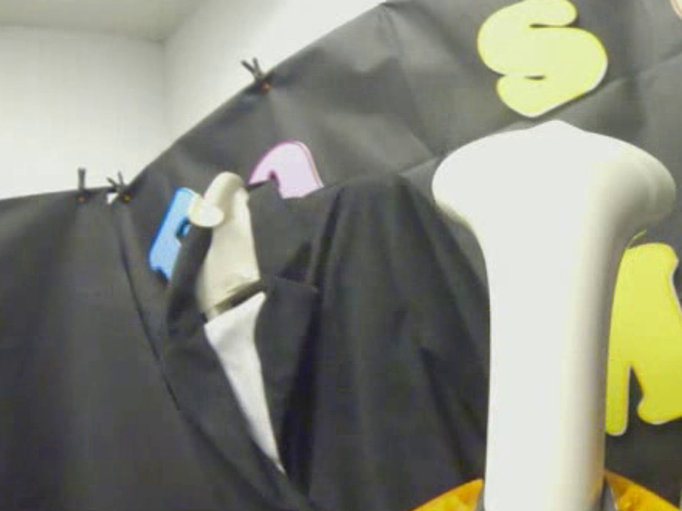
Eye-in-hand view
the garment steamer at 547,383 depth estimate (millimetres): 112
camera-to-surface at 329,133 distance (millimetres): 994
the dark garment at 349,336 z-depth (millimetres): 413
